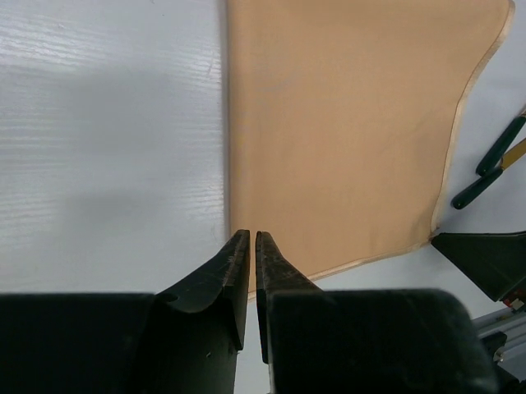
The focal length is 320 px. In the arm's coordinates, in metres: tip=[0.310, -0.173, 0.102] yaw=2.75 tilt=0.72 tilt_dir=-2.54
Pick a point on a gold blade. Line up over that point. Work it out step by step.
Gold blade: at (512, 155)
Going straight down, the gripper lands at: (201, 190)
Offset right in the image ≈ 0.382 m
Offset up in the image ≈ -0.002 m
Image right, in the arm's axes = (cos(yaw), sin(yaw)) = (cos(2.75), sin(2.75)) = (-0.924, 0.382)
Image up, in the arm's axes = (-sin(yaw), cos(yaw)) = (-0.382, -0.924)
Move = offset right * image right + offset up * image up = 0.382 * (-0.924, 0.382) + (-0.002) * (-0.382, -0.924) = (-0.352, 0.148) m
New position = tip + move = (0.310, -0.173) + (-0.352, 0.148) = (-0.042, -0.025) m
Length of the move = sqrt((-0.352)^2 + 0.148^2) = 0.382 m
Lined up to begin with (within 0.02 m)? 0.382 >= 0.02, so no
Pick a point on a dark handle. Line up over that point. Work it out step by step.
Dark handle: at (470, 193)
Going straight down, the gripper lands at: (201, 190)
Offset right in the image ≈ 0.305 m
Offset up in the image ≈ -0.040 m
Image right, in the arm's axes = (cos(yaw), sin(yaw)) = (cos(2.75), sin(2.75)) = (-0.924, 0.382)
Image up, in the arm's axes = (-sin(yaw), cos(yaw)) = (-0.382, -0.924)
Move = offset right * image right + offset up * image up = 0.305 * (-0.924, 0.382) + (-0.040) * (-0.382, -0.924) = (-0.267, 0.153) m
New position = tip + move = (0.310, -0.173) + (-0.267, 0.153) = (0.043, -0.020) m
Length of the move = sqrt((-0.267)^2 + 0.153^2) = 0.308 m
Lined up to begin with (within 0.02 m)? 0.308 >= 0.02, so no
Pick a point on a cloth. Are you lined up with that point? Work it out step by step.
Cloth: at (349, 90)
Going straight down, the gripper lands at: (201, 190)
Offset right in the image ≈ 0.121 m
Offset up in the image ≈ 0.068 m
Image right, in the arm's axes = (cos(yaw), sin(yaw)) = (cos(2.75), sin(2.75)) = (-0.924, 0.382)
Image up, in the arm's axes = (-sin(yaw), cos(yaw)) = (-0.382, -0.924)
Move = offset right * image right + offset up * image up = 0.121 * (-0.924, 0.382) + 0.068 * (-0.382, -0.924) = (-0.138, -0.017) m
New position = tip + move = (0.310, -0.173) + (-0.138, -0.017) = (0.172, -0.190) m
Length of the move = sqrt((-0.138)^2 + (-0.017)^2) = 0.139 m
Lined up (within 0.02 m)? 0.139 >= 0.02, so no
